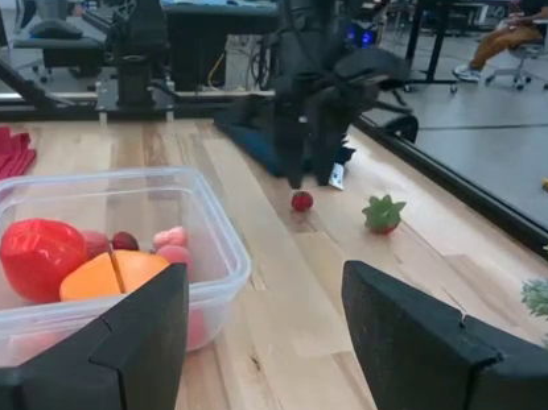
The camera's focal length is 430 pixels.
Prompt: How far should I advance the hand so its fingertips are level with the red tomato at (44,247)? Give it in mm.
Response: Approx. 165 mm.

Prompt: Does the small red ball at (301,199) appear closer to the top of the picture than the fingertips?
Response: Yes.

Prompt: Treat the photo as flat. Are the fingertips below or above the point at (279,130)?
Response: In the photo, the fingertips are below the point at (279,130).

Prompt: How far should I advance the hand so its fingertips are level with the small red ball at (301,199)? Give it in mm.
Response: Approx. 332 mm.

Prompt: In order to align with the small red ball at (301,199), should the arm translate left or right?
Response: I'm going with right.

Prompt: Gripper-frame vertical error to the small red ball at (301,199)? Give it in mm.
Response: It's 100 mm down in the gripper's frame.

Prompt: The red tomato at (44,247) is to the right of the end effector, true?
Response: No

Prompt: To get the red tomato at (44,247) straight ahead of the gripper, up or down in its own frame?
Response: Go down.

